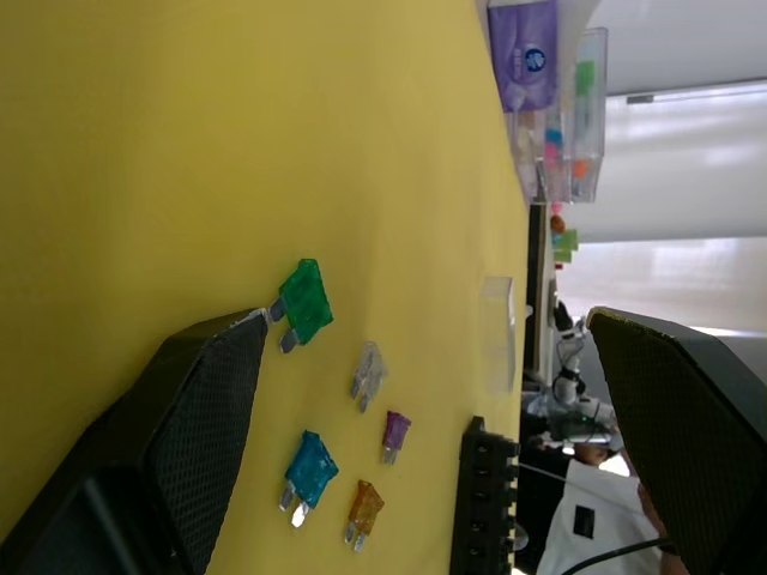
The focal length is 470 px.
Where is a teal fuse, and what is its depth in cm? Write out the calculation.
Pixel: (313, 467)
Edges: (291, 519), (324, 445)
Size in the image = √((324 − 291)² + (519 − 445)²) = 81 px
Actual size ≈ 1.9 cm
Depth = focal length × actual size / size in the image = 470 × 1.9 / 81 = 11.0 cm
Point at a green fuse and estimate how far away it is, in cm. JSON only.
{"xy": [302, 300], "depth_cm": 11.4}
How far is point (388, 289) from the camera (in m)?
0.174
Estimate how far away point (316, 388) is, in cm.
12.5
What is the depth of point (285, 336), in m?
0.111
